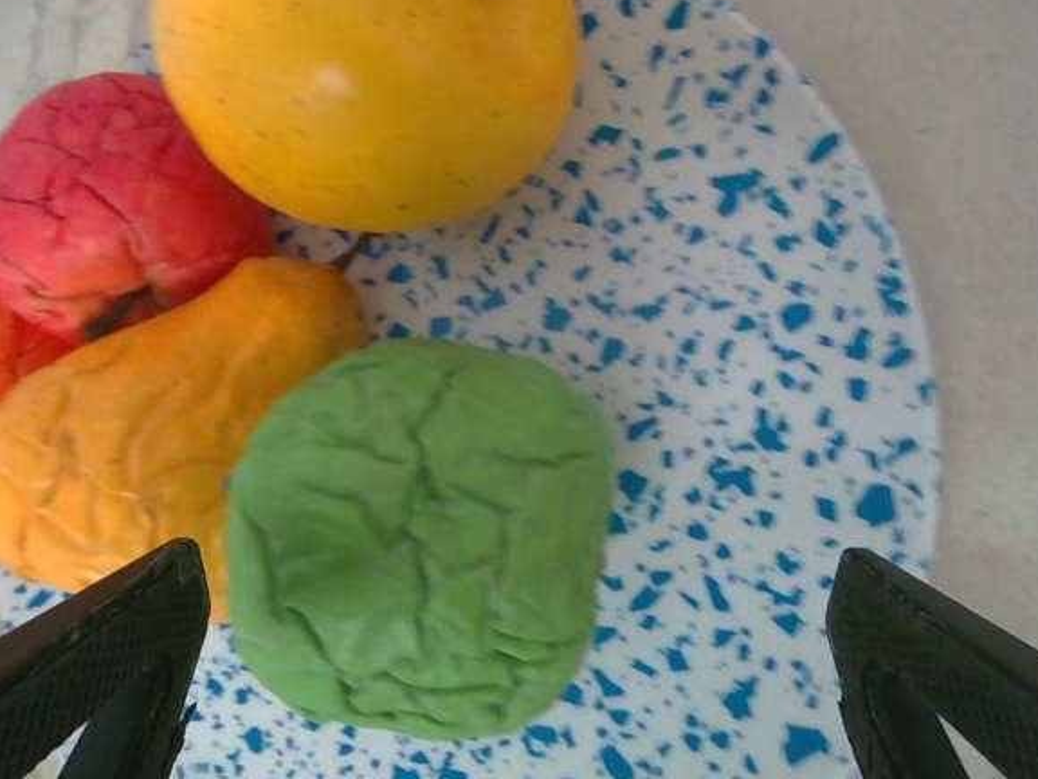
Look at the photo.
The position of the yellow fruit at (364, 58), relative to the orange pear-shaped fruit at (121, 437) in the camera's left/right, up/down and forward/back directions, is 2 inches to the right, 2 inches up and 1 inch back.
If the green fruit at (418, 532) were picked up and set down at the orange pear-shaped fruit at (121, 437), it would have traveled across the image to the left.
The answer for where the green fruit at (418, 532) is vertically in the image relative to the red apple is down.
the way the red apple has to move sideways to be horizontally centred in the shot: right.
